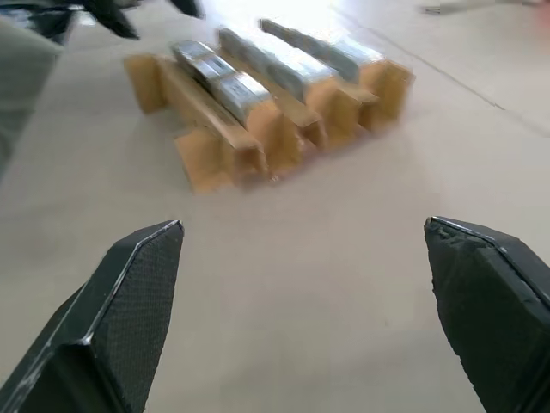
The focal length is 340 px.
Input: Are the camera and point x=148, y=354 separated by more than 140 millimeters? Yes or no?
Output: no
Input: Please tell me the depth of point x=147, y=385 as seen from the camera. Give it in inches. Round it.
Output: The camera is 3 inches from point x=147, y=385.
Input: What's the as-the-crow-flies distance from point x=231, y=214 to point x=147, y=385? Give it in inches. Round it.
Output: They're about 6 inches apart.
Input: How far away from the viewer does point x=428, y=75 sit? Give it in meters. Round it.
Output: Looks like 0.31 meters.
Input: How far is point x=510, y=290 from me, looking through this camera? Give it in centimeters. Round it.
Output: Around 6 centimeters.
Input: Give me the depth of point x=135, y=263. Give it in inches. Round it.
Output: Point x=135, y=263 sits about 3 inches away.
